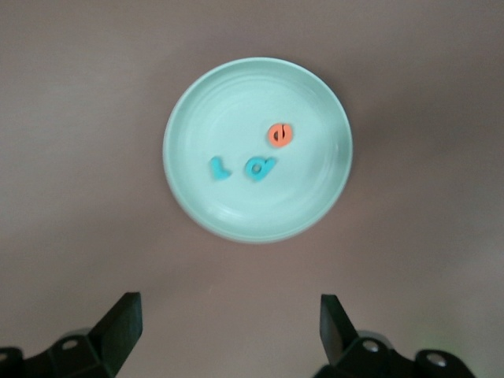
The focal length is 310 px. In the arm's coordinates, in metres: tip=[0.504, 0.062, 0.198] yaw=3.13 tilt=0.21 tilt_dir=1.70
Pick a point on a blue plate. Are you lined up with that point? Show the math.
Blue plate: at (253, 190)
Going straight down, the gripper lands at: (237, 185)
Error right in the picture ≈ 0.018 m
Error up in the picture ≈ -0.008 m
Picture right, in the arm's axes = (cos(yaw), sin(yaw)) = (cos(3.13), sin(3.13)) = (-1.000, 0.012)
Picture up, in the arm's axes = (-sin(yaw), cos(yaw)) = (-0.012, -1.000)
Move = error right · picture right + error up · picture up = 0.018 · (-1.000, 0.012) + (-0.008) · (-0.012, -1.000) = (-0.018, 0.008) m
New position = tip + move = (0.504, 0.062) + (-0.018, 0.008) = (0.486, 0.070) m
Length of the move = √((-0.018)² + 0.008²) = 0.01970 m
Lined up (within 0.02 m)? 0.01970 < 0.02, so yes
